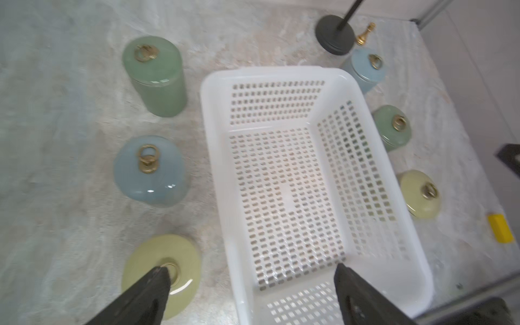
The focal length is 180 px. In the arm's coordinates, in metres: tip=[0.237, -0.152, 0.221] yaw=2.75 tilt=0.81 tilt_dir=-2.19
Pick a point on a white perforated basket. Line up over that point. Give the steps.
White perforated basket: pixel (313, 210)
Where the gripper would land: (230, 249)
Error right in the picture: about 0.162 m
Error up in the picture: about 0.051 m
Picture right, in the arm's axes = (cos(yaw), sin(yaw)) = (cos(2.75), sin(2.75)) = (-0.924, 0.382)
Picture up, in the arm's axes = (-sin(yaw), cos(yaw)) = (-0.382, -0.924)
Move = error right * picture right + error up * picture up = 0.162 * (-0.924, 0.382) + 0.051 * (-0.382, -0.924) = (-0.169, 0.015) m
Goal = tip + move = (0.237, -0.152) + (-0.169, 0.015) = (0.068, -0.137) m
Distance to move = sqrt((-0.169)^2 + 0.015^2) = 0.170 m
Lined up already (within 0.02 m)? 0.170 >= 0.02, so no
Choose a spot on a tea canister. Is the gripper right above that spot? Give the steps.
Tea canister: pixel (150, 178)
Where the gripper would land: (230, 249)
Error right in the picture: about -0.094 m
Error up in the picture: about 0.073 m
Picture right, in the arm's axes = (cos(yaw), sin(yaw)) = (cos(2.75), sin(2.75)) = (-0.924, 0.382)
Picture up, in the arm's axes = (-sin(yaw), cos(yaw)) = (-0.382, -0.924)
Move = error right * picture right + error up * picture up = -0.094 * (-0.924, 0.382) + 0.073 * (-0.382, -0.924) = (0.059, -0.103) m
Goal = tip + move = (0.237, -0.152) + (0.059, -0.103) = (0.296, -0.255) m
Distance to move = sqrt(0.059^2 + (-0.103)^2) = 0.119 m
Lined up (within 0.02 m)? 0.119 >= 0.02, so no
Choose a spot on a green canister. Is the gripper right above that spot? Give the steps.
Green canister: pixel (152, 60)
Where the gripper would land: (230, 249)
Error right in the picture: about -0.114 m
Error up in the picture: about 0.227 m
Picture right, in the arm's axes = (cos(yaw), sin(yaw)) = (cos(2.75), sin(2.75)) = (-0.924, 0.382)
Picture up, in the arm's axes = (-sin(yaw), cos(yaw)) = (-0.382, -0.924)
Move = error right * picture right + error up * picture up = -0.114 * (-0.924, 0.382) + 0.227 * (-0.382, -0.924) = (0.019, -0.253) m
Goal = tip + move = (0.237, -0.152) + (0.019, -0.253) = (0.256, -0.405) m
Distance to move = sqrt(0.019^2 + (-0.253)^2) = 0.254 m
Lined up (within 0.02 m)? 0.254 >= 0.02, so no
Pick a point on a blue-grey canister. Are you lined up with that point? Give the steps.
Blue-grey canister: pixel (363, 64)
Where the gripper would land: (230, 249)
Error right in the picture: about 0.248 m
Error up in the picture: about 0.305 m
Picture right, in the arm's axes = (cos(yaw), sin(yaw)) = (cos(2.75), sin(2.75)) = (-0.924, 0.382)
Picture up, in the arm's axes = (-sin(yaw), cos(yaw)) = (-0.382, -0.924)
Move = error right * picture right + error up * picture up = 0.248 * (-0.924, 0.382) + 0.305 * (-0.382, -0.924) = (-0.346, -0.187) m
Goal = tip + move = (0.237, -0.152) + (-0.346, -0.187) = (-0.109, -0.339) m
Distance to move = sqrt((-0.346)^2 + (-0.187)^2) = 0.393 m
Lined up (within 0.02 m)? 0.393 >= 0.02, so no
